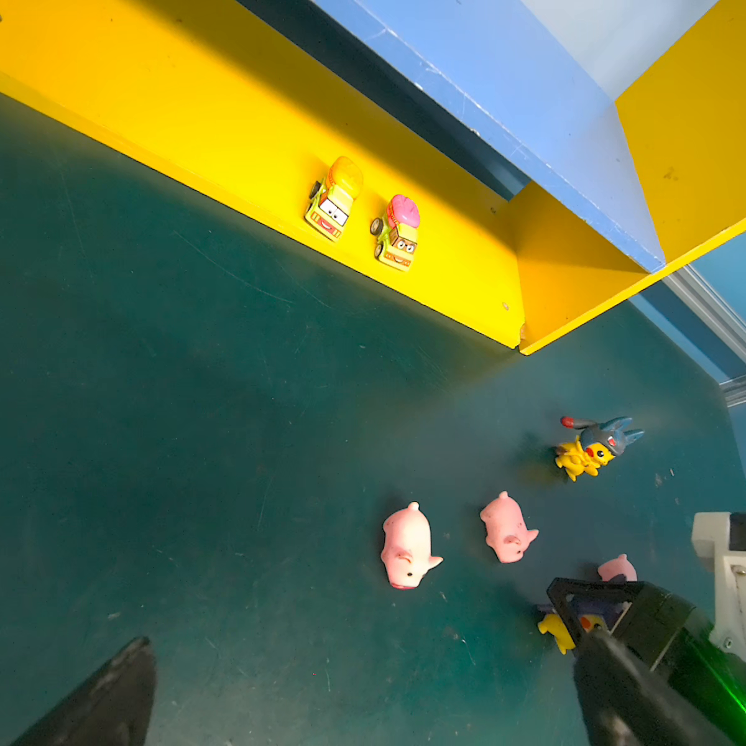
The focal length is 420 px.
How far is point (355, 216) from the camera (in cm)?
34.3
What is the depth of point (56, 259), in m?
0.22
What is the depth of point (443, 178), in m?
0.43
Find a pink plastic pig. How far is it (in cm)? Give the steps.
Position in the image: (406, 557)
Opposite edges: (380, 557), (430, 538)
Size in the image = √((430 − 380)² + (557 − 538)²) = 53 px
Real size ≈ 3.3 cm
Depth = focal length × real size ÷ size in the image = 420 × 3.3 ÷ 53 = 26.2 cm
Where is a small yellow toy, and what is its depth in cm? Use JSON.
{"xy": [336, 193], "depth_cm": 29.7}
